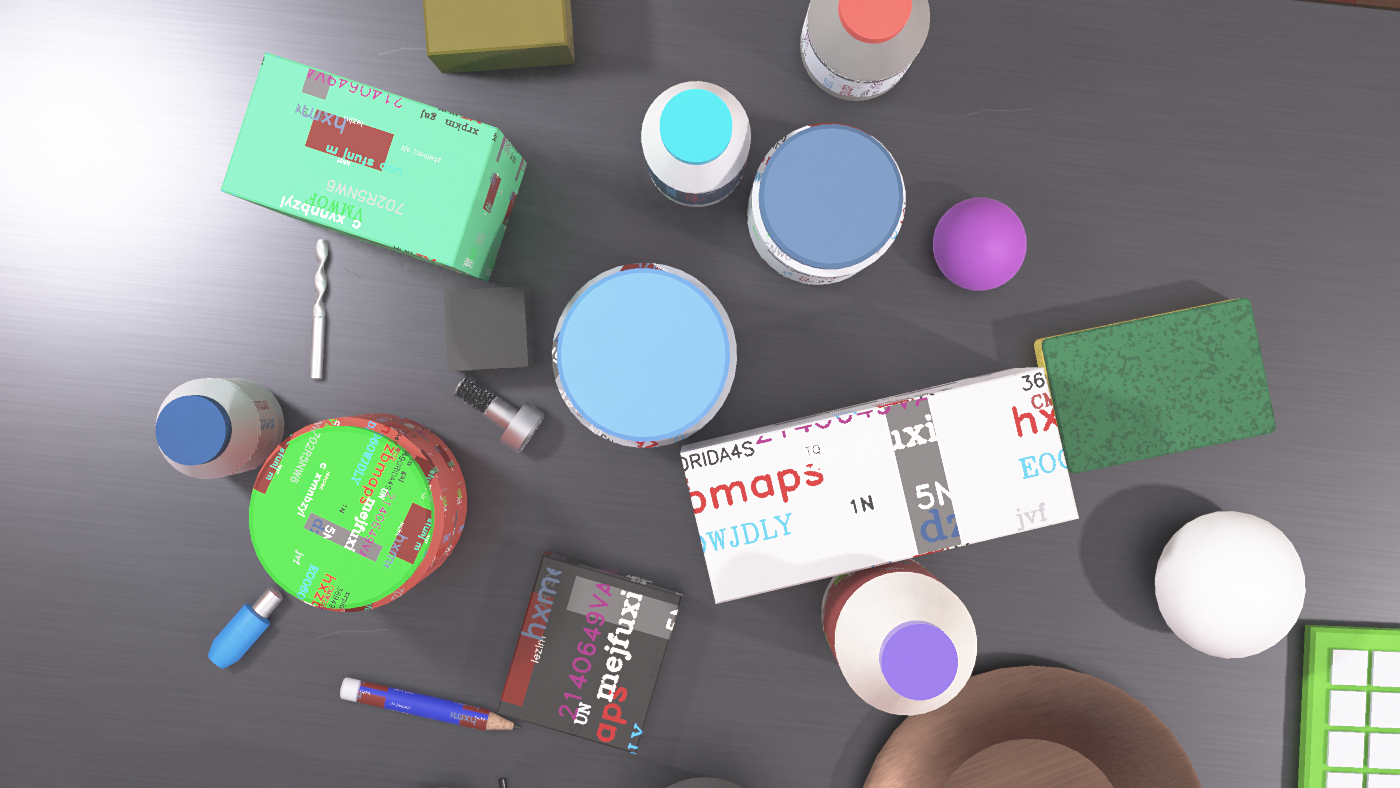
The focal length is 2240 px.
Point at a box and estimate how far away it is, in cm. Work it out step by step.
Location: (375, 167)
Endpoints: (353, 237), (400, 96)
Apparent size = sqrt((400 - 353)^2 + (237 - 96)^2) = 149 px
True size: about 5.9 cm
Depth = focal length * true size / apparent size = 2240 * 5.9 / 149 = 88.7 cm
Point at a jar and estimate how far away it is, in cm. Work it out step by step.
Location: (644, 355)
Endpoints: (552, 355), (736, 355)
Apparent size = 736 - 552 = 184 px
True size: about 7.8 cm
Depth = focal length * true size / apparent size = 2240 * 7.8 / 184 = 95.0 cm
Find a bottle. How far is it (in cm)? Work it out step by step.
Location: (899, 636)
Endpoints: (834, 655), (972, 622)
Apparent size = sqrt((972 - 834)^2 + (655 - 622)^2) = 142 px
True size: about 5.8 cm
Depth = focal length * true size / apparent size = 2240 * 5.8 / 142 = 91.5 cm
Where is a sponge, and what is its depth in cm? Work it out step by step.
Location: (1157, 385)
Endpoints: (1141, 318), (1168, 453)
Apparent size = sqrt((1168 - 1141)^2 + (453 - 318)^2) = 138 px
True size: about 6.3 cm
Depth = focal length * true size / apparent size = 2240 * 6.3 / 138 = 102.3 cm
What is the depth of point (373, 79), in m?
1.052
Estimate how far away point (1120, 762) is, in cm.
104.7
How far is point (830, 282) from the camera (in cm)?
102.7
